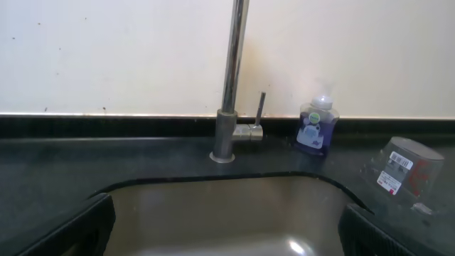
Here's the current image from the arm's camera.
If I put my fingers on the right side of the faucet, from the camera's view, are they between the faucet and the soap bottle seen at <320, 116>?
Yes.
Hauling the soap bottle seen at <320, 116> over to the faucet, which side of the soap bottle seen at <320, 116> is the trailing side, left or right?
Right.
